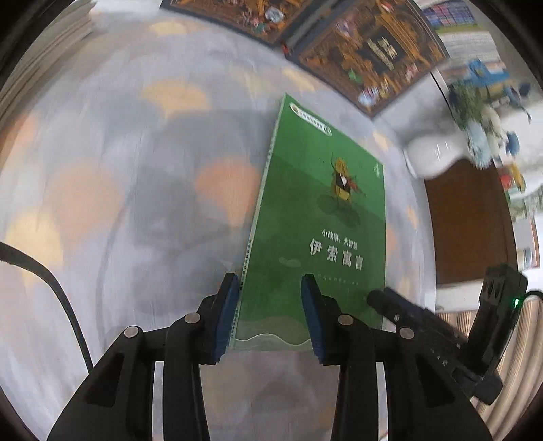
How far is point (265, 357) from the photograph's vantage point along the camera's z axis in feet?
0.417

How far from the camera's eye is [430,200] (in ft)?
1.446

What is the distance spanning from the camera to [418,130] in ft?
1.283

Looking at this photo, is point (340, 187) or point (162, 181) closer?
point (162, 181)

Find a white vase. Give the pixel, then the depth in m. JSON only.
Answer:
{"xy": [431, 152], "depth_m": 0.329}

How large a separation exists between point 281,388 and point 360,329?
108 millimetres

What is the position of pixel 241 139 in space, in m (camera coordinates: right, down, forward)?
(-0.022, -0.070, 0.159)

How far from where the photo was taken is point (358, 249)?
0.189 m

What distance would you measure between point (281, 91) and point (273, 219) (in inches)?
6.53

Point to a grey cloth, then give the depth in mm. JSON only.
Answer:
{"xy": [118, 203], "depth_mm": 101}

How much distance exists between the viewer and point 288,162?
16.4 cm

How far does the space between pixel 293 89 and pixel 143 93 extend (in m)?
0.180

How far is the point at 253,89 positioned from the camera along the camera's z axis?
0.603 feet

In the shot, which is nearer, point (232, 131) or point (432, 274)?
point (232, 131)

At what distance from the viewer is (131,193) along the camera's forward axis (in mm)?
106

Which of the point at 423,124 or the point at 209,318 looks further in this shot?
the point at 423,124

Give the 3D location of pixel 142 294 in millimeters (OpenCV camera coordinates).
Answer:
(-72, 39, 99)

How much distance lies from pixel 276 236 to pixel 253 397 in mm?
123

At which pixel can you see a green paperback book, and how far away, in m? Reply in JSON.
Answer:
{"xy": [319, 217], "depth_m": 0.167}

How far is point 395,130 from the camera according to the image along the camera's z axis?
41.9 cm
